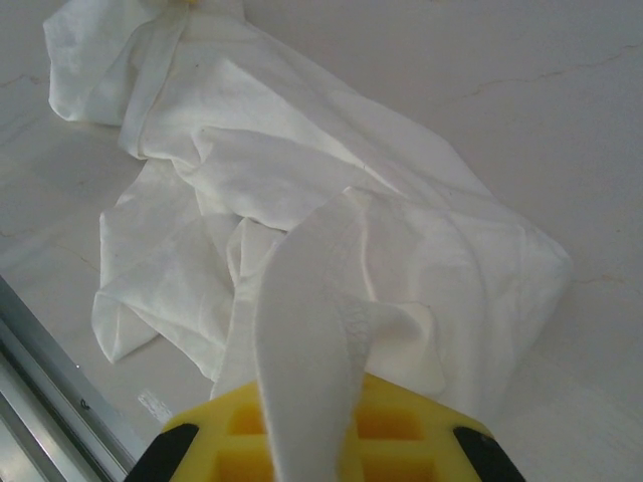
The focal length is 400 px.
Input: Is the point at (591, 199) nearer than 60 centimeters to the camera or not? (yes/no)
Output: Yes.
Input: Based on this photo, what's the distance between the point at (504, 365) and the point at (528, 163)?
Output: Approximately 148 millimeters.
